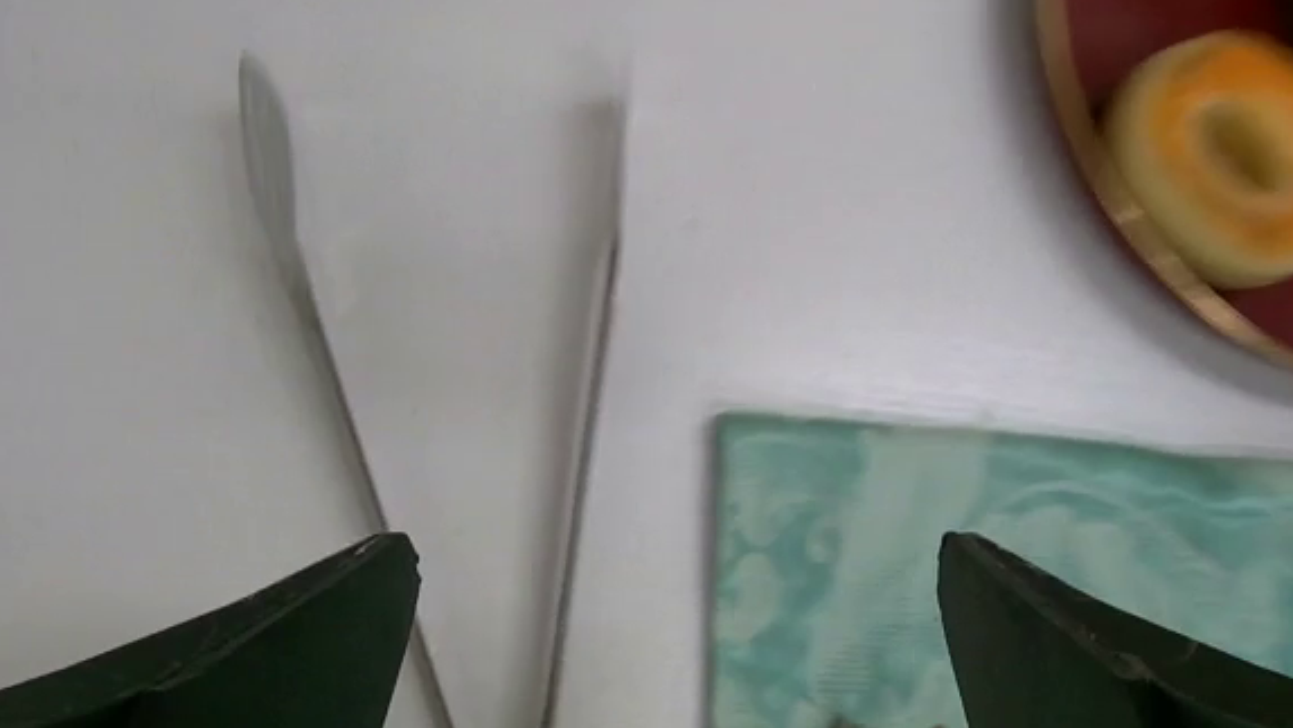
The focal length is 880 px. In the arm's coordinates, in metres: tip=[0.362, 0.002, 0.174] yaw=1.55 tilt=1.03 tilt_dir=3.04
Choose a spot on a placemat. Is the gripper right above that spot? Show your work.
Placemat: pixel (1280, 562)
Going straight down, the gripper lands at: (626, 565)
Error right in the image: about 0.253 m
Error up in the image: about -0.001 m
Image right, in the arm's axes = (cos(yaw), sin(yaw)) = (cos(1.55), sin(1.55)) = (0.021, 1.000)
Image up, in the arm's axes = (-sin(yaw), cos(yaw)) = (-1.000, 0.021)
Move = error right * image right + error up * image up = 0.253 * (0.021, 1.000) + (-0.001) * (-1.000, 0.021) = (0.006, 0.253) m
Goal = tip + move = (0.362, 0.002) + (0.006, 0.253) = (0.368, 0.255) m
Length of the move = sqrt(0.006^2 + 0.253^2) = 0.253 m
Lined up (within 0.02 m)? 0.253 >= 0.02, so no
